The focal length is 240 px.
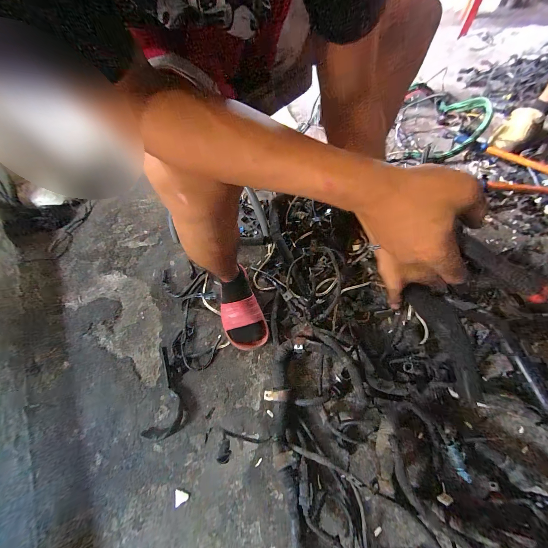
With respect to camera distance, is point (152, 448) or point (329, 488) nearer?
point (329, 488)

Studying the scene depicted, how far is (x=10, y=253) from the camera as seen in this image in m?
0.733

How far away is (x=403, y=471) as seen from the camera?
0.401 m

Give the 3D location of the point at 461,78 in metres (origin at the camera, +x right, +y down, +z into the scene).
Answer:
(0.978, -1.024, 1.260)

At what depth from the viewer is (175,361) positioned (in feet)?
1.986

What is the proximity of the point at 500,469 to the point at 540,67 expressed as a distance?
5.950 feet

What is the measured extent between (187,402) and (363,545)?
1.402ft

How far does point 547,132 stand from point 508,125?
0.196m

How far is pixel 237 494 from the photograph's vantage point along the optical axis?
0.480m

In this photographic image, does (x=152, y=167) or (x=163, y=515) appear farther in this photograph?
(x=163, y=515)

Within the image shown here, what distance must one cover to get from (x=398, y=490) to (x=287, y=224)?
2.250 feet

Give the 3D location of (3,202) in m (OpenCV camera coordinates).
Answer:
(-0.937, -0.248, 0.818)

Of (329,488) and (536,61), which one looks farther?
(536,61)

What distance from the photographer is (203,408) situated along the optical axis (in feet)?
1.817

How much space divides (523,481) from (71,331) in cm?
106.6

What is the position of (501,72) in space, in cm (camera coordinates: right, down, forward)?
(118.4, -105.5, 125.9)

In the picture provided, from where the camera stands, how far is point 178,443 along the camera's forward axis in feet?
1.707

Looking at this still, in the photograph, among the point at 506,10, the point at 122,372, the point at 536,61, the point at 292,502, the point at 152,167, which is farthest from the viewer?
the point at 506,10

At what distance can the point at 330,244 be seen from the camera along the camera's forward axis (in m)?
0.754

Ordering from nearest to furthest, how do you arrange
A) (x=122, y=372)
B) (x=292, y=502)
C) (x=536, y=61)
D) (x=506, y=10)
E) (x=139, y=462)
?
1. (x=292, y=502)
2. (x=139, y=462)
3. (x=122, y=372)
4. (x=536, y=61)
5. (x=506, y=10)

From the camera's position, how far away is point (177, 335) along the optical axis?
0.641 m

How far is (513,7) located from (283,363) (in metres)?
2.854

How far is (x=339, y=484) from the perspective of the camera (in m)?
0.465
